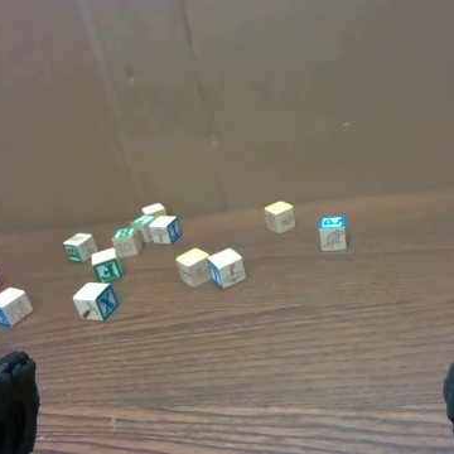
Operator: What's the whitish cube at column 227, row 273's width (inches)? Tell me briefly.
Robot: roughly 1.5 inches
